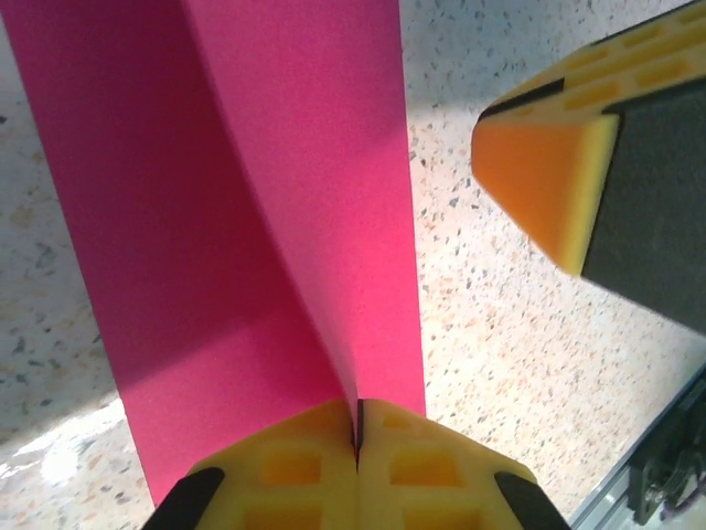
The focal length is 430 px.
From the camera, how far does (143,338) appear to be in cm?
10.3

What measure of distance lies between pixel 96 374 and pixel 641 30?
15.3cm

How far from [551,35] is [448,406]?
0.510 feet

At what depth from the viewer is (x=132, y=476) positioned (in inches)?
4.28

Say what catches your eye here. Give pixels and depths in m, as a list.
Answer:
- table (519, 364): 0.203 m
- pink paper (276, 221): 0.117 m

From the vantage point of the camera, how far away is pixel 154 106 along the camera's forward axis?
0.314 ft

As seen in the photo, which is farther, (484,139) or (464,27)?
(464,27)

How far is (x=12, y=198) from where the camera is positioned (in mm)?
84

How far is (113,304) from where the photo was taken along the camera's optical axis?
98 millimetres

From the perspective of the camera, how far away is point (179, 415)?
112mm

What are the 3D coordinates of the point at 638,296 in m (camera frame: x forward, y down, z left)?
(0.089, 0.007, -0.060)

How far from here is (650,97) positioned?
0.235 ft

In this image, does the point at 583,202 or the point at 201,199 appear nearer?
the point at 583,202

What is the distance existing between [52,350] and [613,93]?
12.7 centimetres

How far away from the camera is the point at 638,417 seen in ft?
1.02

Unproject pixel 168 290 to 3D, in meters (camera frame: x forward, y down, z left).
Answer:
(0.104, 0.006, 0.045)

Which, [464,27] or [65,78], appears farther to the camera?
[464,27]

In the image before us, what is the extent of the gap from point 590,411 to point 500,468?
240mm
